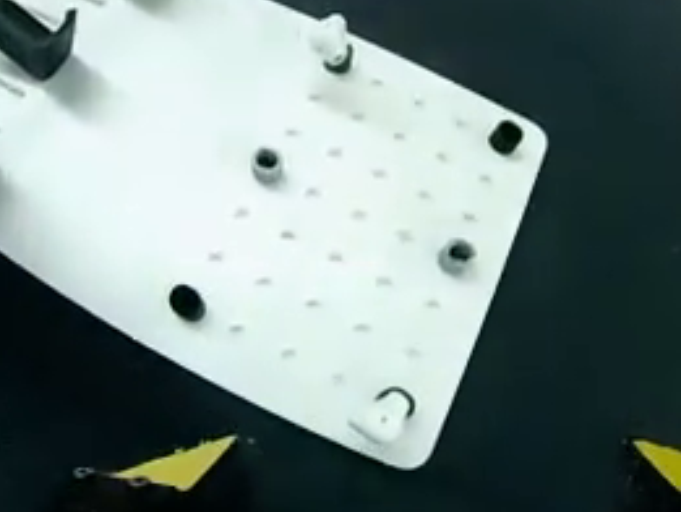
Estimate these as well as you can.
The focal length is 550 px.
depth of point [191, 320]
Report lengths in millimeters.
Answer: ~188 millimeters
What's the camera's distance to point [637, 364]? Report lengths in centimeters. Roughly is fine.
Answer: ~21 centimeters
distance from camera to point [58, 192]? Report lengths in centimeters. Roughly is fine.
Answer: ~20 centimeters
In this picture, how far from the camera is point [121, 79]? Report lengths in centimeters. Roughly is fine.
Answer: ~22 centimeters
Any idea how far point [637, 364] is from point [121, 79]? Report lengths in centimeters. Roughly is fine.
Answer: ~26 centimeters
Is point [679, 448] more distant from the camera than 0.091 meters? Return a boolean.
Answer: true
